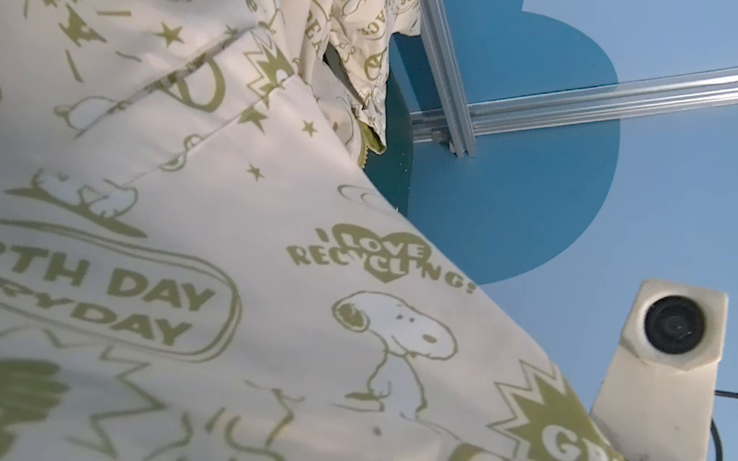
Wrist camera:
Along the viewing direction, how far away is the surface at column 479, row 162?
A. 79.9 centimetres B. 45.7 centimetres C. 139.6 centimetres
A.
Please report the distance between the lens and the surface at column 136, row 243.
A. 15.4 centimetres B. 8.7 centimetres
A.
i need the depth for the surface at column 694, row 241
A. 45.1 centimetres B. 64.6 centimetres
B.
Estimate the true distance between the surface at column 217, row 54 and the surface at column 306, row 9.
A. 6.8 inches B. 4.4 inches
B.
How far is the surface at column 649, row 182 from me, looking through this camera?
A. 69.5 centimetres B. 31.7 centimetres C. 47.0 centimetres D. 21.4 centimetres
A.
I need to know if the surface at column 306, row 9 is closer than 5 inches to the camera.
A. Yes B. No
B.
